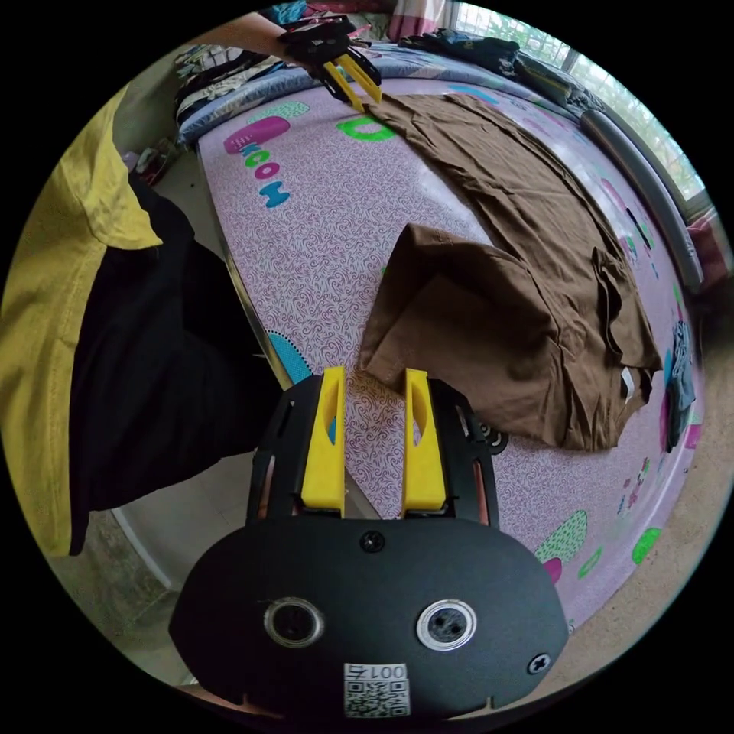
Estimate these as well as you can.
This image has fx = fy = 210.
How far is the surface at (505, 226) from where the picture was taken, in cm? About 23.2 cm from the camera.
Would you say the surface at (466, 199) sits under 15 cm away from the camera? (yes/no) No
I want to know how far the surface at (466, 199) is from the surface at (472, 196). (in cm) 1.4 cm
